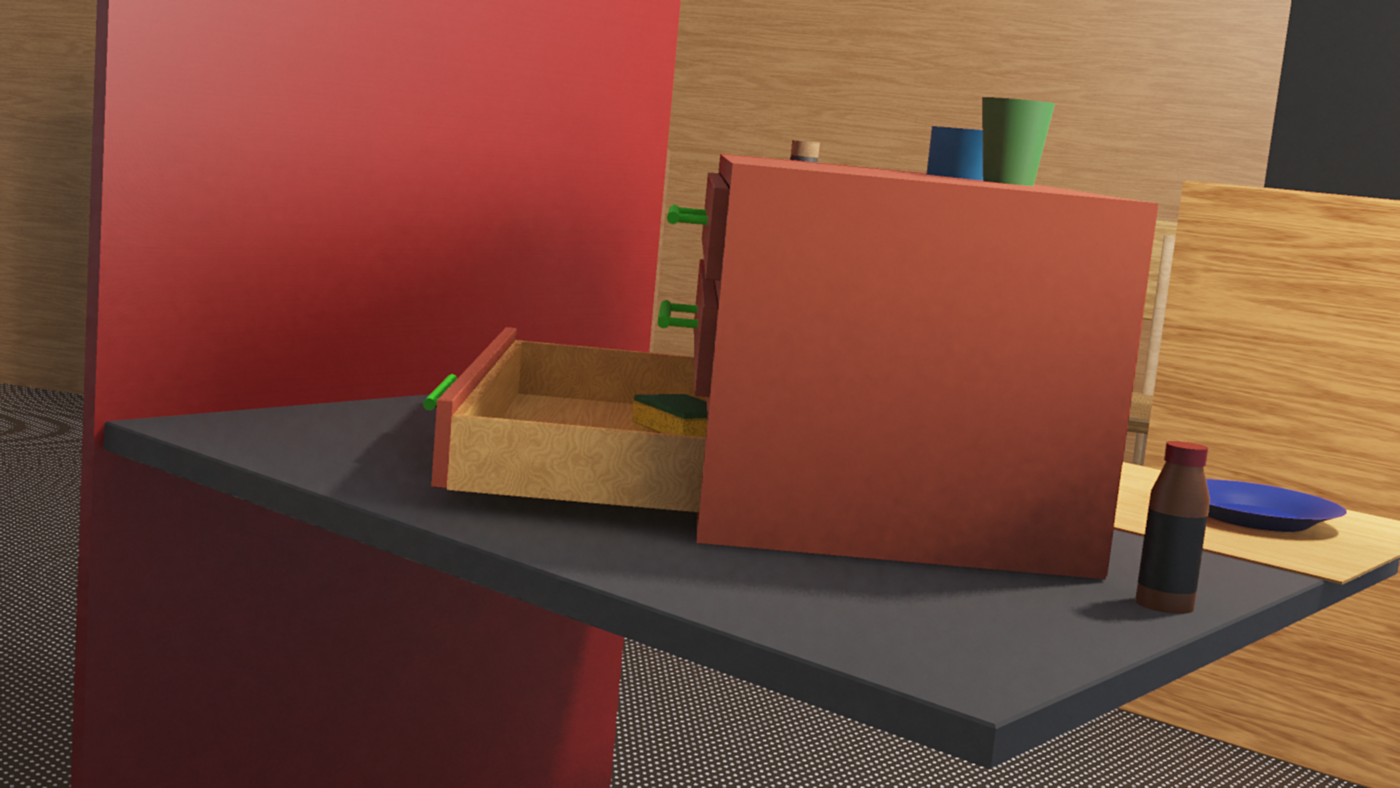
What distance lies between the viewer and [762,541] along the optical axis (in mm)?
1249

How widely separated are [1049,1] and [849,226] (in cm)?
308.9

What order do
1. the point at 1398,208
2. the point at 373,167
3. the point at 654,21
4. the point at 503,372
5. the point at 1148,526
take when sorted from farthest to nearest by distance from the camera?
the point at 1398,208 → the point at 654,21 → the point at 373,167 → the point at 503,372 → the point at 1148,526

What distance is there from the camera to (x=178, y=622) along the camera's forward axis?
1597 mm

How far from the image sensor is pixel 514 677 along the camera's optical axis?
198.2 centimetres

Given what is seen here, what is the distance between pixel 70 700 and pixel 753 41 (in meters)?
2.510

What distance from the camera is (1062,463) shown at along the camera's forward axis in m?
1.240

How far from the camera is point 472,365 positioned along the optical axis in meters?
1.438

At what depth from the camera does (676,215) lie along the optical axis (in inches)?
55.05

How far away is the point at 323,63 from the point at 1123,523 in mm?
889

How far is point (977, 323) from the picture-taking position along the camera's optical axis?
122.3 centimetres

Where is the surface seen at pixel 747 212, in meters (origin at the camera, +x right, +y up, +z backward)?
(0.035, 0.135, -1.208)

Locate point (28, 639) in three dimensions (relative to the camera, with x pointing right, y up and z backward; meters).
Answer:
(-1.136, -0.415, -2.750)

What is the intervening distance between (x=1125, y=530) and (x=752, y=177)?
0.497 m

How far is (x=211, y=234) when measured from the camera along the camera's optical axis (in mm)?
1550

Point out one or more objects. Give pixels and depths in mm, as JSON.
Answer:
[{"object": "sponge", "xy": [671, 413], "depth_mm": 1552}, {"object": "cup", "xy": [1013, 139], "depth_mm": 1480}]

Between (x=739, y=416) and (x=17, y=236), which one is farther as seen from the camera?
(x=17, y=236)

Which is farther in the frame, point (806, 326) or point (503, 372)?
point (503, 372)
